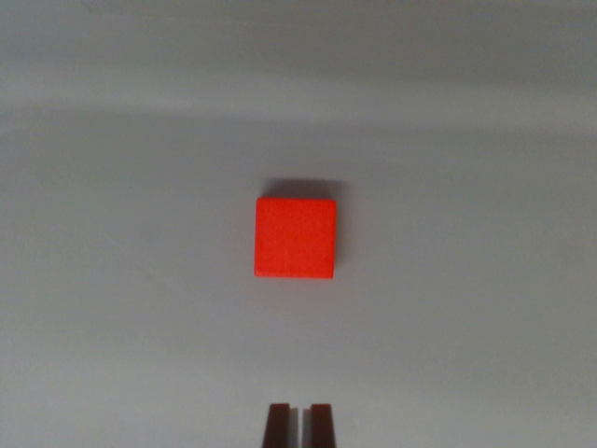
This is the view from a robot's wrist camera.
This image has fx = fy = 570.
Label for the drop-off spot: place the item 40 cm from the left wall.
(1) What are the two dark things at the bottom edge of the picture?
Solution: They look like the tips of the gripper's fingers.
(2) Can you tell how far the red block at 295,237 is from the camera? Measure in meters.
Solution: approximately 0.316 meters
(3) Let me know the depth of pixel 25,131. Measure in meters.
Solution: approximately 0.332 meters
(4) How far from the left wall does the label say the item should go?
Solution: 40 cm
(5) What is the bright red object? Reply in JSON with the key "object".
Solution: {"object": "block"}
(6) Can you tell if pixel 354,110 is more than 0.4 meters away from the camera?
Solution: no
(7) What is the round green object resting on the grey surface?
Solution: The object on the grey surface isn't round or green; it is a red block with a square face.
